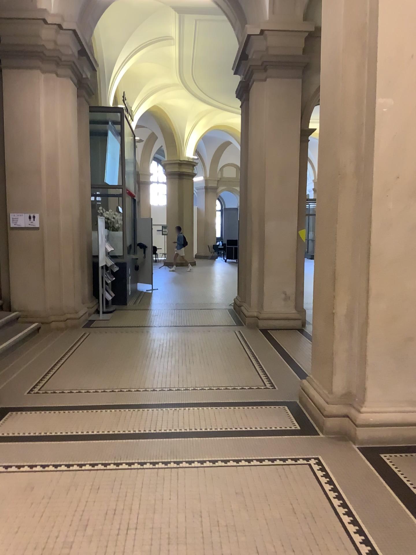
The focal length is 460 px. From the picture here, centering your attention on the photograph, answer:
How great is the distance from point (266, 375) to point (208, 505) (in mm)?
2340

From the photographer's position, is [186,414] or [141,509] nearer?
[141,509]

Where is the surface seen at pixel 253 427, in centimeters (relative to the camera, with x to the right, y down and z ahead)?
(37, 124, 366)

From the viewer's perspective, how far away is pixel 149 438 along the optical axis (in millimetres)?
3455

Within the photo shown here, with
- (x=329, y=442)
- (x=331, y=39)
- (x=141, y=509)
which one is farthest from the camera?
(x=331, y=39)

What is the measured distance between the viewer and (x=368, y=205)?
133 inches

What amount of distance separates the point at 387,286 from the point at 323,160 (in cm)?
115

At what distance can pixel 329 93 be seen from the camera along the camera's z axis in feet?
12.1

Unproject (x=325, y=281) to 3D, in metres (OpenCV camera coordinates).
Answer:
(0.97, 0.09, 3.80)

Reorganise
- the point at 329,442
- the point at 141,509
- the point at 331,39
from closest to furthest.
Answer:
the point at 141,509
the point at 329,442
the point at 331,39

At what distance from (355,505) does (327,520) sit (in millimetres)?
235

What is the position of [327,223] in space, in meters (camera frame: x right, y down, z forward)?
(0.95, -0.38, 3.64)

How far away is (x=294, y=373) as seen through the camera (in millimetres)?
4844

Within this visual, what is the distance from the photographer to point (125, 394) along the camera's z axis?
4.33m

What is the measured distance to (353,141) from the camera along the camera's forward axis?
343 centimetres

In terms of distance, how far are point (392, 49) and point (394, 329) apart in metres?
1.99

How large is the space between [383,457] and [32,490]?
91.1 inches

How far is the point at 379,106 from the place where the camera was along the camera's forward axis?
10.8 feet

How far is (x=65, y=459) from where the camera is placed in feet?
10.3

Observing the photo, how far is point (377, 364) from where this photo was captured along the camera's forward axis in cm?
346

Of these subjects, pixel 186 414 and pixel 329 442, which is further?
pixel 186 414

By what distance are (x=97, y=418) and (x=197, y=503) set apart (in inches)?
57.2
